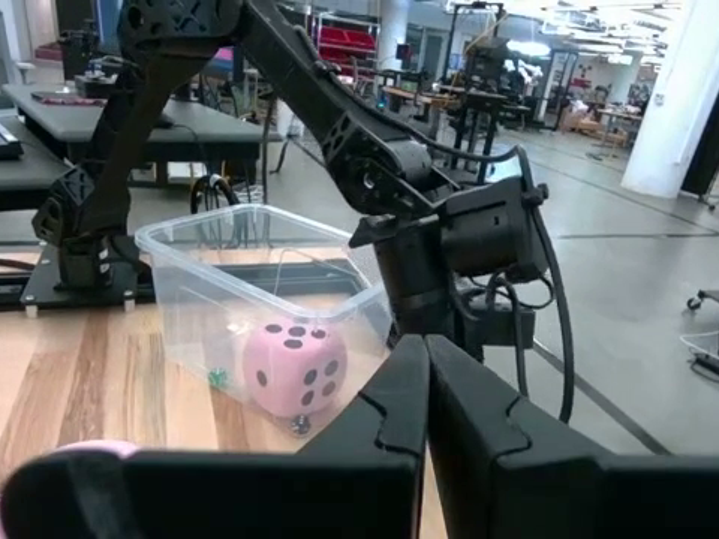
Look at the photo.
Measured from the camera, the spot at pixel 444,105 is 477.5 cm away.
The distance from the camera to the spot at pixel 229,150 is 106.9 cm.
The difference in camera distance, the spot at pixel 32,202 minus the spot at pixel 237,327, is 39.9 cm.
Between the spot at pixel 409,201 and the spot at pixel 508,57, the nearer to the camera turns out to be the spot at pixel 409,201.
